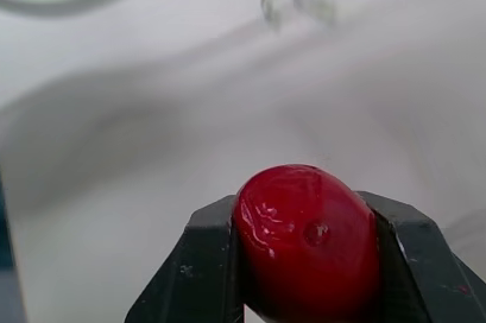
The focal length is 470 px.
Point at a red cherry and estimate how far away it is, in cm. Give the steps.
Position in the image: (307, 230)
Edges: (246, 257), (375, 246)
Size in pixels = sqrt((375 - 246)**2 + (257 - 246)**2) = 129 px
Actual size ~ 2.1 cm
Depth = focal length * actual size / size in pixels = 470 * 2.1 / 129 = 7.7 cm
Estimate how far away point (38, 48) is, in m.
0.313
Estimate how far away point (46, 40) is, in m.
0.314
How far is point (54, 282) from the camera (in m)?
0.233
